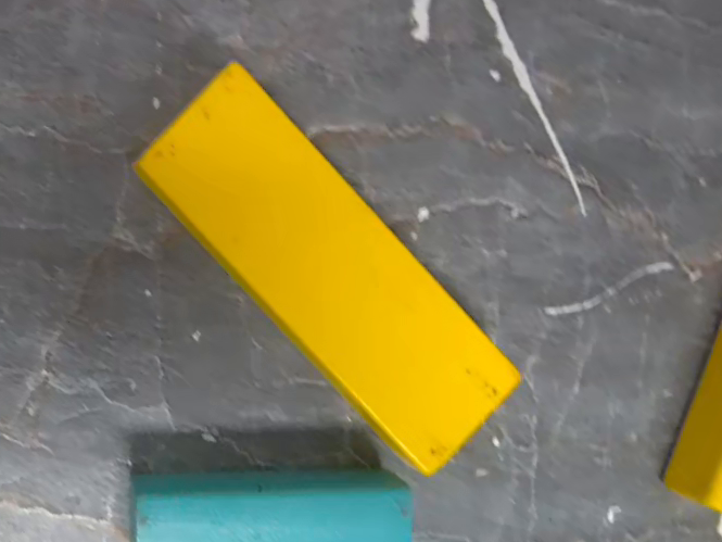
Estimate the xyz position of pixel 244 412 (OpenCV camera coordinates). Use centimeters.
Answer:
(-2.8, 3.1, 17.4)

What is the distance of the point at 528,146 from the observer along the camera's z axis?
0.650 ft

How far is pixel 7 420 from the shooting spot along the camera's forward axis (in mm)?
152

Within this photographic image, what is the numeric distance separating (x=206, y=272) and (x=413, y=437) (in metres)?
0.056

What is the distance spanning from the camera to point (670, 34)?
211 mm

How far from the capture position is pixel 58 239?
15.6cm

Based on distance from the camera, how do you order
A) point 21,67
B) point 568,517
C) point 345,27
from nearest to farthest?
1. point 21,67
2. point 345,27
3. point 568,517

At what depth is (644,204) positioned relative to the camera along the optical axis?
20.9 cm

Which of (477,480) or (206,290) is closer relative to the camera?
(206,290)

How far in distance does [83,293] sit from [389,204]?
75mm

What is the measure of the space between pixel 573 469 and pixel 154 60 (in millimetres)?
136

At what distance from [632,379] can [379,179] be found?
0.250 feet

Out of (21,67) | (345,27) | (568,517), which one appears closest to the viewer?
(21,67)

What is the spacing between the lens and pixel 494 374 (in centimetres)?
18.0

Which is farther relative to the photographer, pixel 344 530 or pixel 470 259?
pixel 470 259

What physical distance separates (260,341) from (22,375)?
0.057 metres

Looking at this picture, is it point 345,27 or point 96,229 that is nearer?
point 96,229

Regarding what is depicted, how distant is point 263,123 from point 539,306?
0.081 meters

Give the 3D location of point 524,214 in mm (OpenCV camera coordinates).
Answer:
(35, -13, 198)

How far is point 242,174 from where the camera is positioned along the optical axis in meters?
0.159

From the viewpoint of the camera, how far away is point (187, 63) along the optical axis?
0.167 m

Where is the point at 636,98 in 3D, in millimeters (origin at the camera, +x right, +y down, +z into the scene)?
(61, -39, 208)

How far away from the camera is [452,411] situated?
176 millimetres
